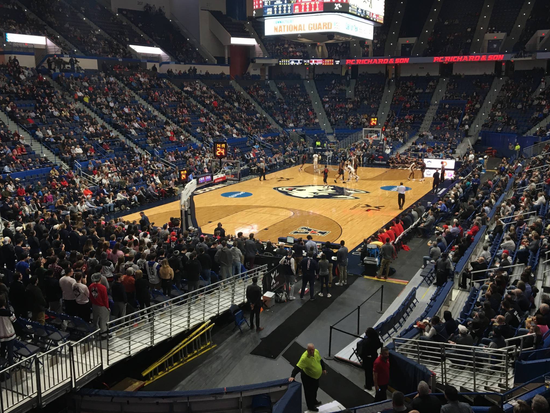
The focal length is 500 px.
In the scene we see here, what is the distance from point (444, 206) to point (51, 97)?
22824 mm

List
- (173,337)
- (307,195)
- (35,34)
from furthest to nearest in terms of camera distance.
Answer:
(35,34)
(307,195)
(173,337)

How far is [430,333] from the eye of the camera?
29.5ft

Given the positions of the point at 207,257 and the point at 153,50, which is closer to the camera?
the point at 207,257

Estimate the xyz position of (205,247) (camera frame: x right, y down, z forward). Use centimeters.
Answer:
(-178, 104, 1279)

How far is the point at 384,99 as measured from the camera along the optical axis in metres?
50.0

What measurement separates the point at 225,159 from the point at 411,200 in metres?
12.9

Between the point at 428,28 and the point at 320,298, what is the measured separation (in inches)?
1735

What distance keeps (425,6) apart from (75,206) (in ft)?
145

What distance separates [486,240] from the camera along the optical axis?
53.0 feet

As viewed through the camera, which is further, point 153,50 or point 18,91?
point 153,50

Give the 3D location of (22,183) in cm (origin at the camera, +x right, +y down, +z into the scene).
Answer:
(-1126, -102, 2221)

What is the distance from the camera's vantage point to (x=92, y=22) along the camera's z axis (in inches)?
1634

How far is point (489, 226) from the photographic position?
18018 millimetres

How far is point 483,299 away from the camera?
397 inches

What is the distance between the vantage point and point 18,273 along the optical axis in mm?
8679

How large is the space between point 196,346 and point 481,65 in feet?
151

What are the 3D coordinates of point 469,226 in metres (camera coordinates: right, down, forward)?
(7.28, 0.74, 18.83)

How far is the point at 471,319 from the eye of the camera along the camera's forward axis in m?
9.16

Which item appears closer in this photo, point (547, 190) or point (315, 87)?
point (547, 190)

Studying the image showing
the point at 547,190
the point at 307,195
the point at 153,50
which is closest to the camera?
the point at 547,190

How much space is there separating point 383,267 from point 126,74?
2903 centimetres

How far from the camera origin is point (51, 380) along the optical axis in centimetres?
779
